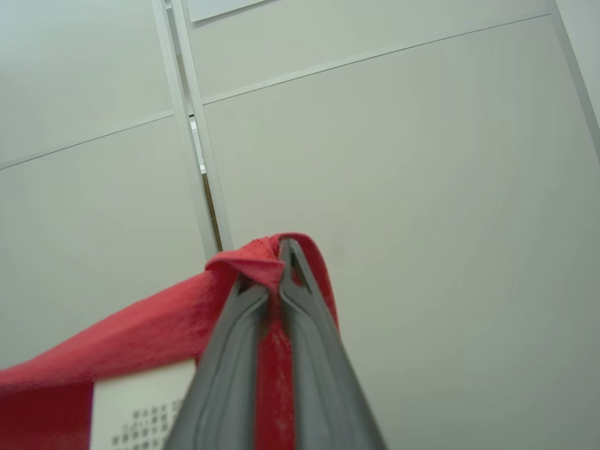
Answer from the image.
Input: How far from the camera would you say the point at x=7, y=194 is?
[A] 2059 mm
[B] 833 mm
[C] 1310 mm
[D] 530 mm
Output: [B] 833 mm
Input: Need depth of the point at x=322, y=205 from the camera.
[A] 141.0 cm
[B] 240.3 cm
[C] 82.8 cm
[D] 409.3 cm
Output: [C] 82.8 cm
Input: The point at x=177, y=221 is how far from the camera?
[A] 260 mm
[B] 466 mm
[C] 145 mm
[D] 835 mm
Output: [D] 835 mm
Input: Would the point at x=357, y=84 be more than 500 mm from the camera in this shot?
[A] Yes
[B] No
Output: [A] Yes
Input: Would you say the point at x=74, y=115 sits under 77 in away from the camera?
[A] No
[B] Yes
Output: [B] Yes
